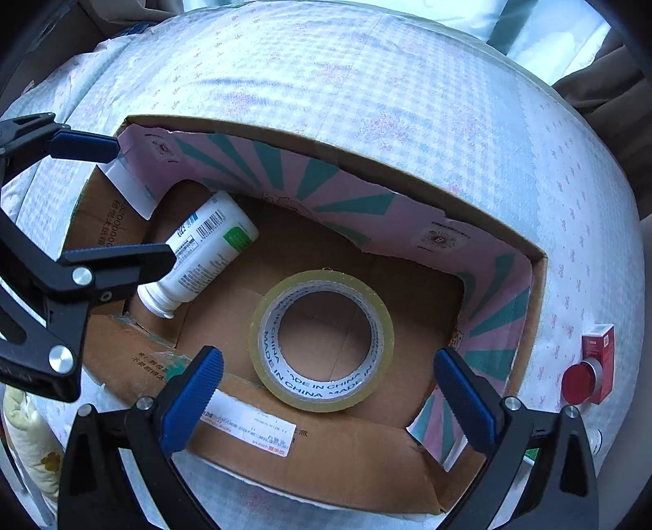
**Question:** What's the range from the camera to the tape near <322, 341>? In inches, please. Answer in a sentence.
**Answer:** The estimated depth of the tape near <322, 341> from the camera is 7.6 in.

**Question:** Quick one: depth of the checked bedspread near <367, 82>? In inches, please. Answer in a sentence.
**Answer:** The z-distance from the camera to the checked bedspread near <367, 82> is 8.9 in.

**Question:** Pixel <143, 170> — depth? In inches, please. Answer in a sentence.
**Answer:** The depth of pixel <143, 170> is 6.3 in.

